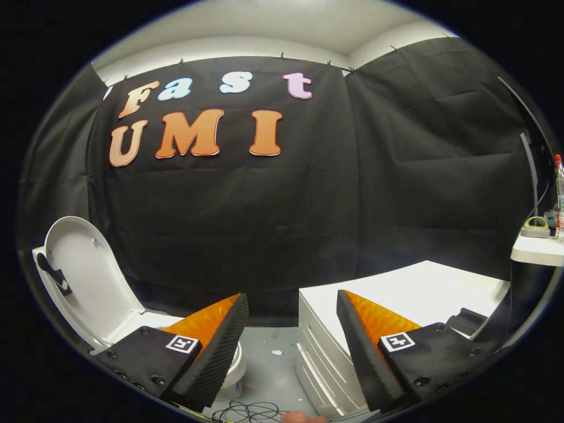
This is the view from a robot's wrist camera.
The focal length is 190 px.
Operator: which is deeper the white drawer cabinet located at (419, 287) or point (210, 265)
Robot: point (210, 265)
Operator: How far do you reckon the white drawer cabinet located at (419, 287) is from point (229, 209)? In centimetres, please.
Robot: 96.3 centimetres
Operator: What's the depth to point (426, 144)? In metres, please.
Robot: 0.747 metres
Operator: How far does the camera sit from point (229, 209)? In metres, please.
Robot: 1.040 metres
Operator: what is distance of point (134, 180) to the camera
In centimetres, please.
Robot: 94.8 centimetres
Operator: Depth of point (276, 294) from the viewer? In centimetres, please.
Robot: 110.9 centimetres
